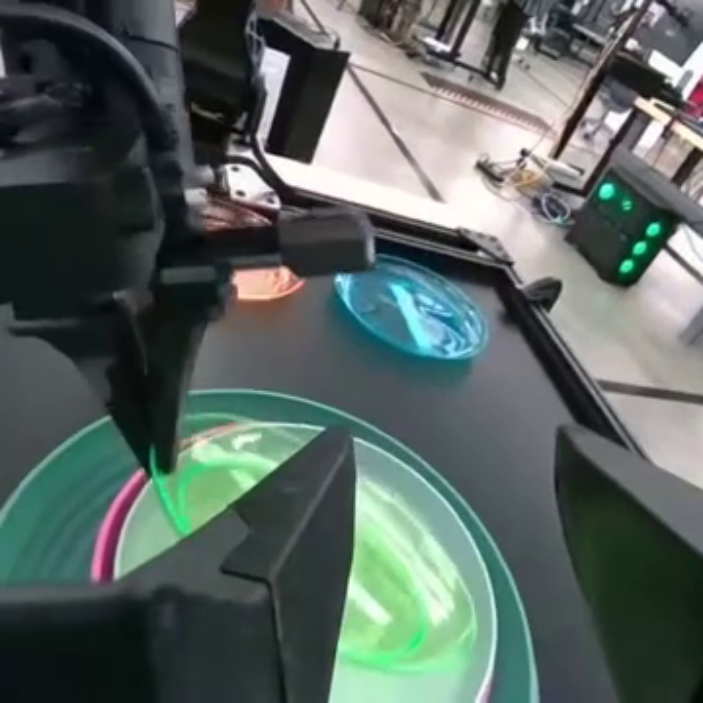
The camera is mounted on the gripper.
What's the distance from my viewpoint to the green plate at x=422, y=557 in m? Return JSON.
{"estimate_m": 0.328}
